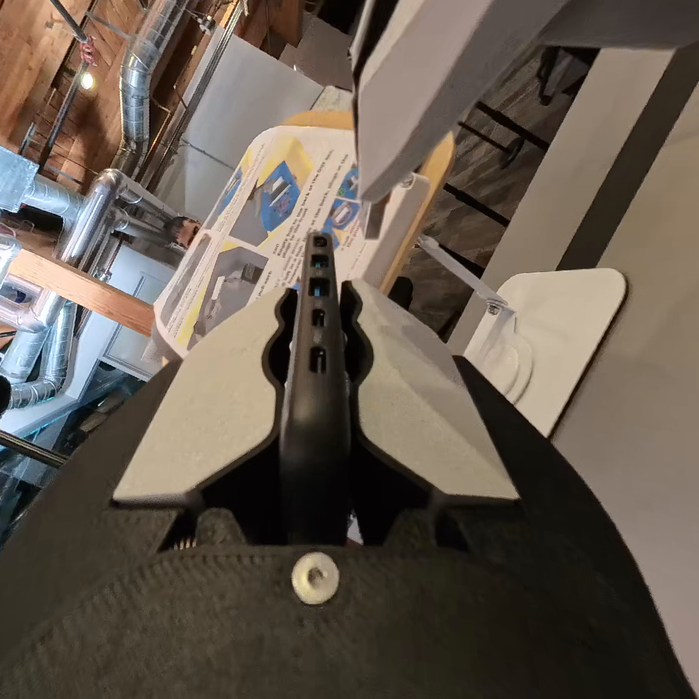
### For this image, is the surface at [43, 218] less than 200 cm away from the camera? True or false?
False.

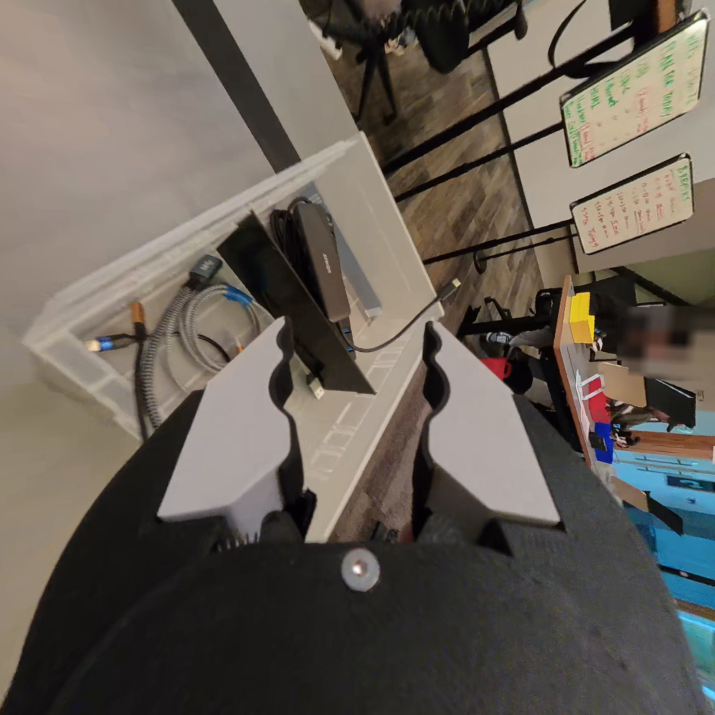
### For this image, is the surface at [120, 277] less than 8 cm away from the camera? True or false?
False.

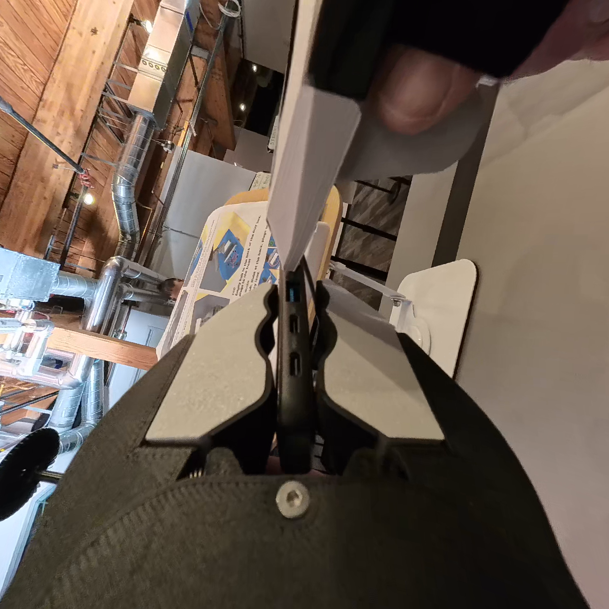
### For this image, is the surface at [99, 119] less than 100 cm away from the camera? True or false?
False.

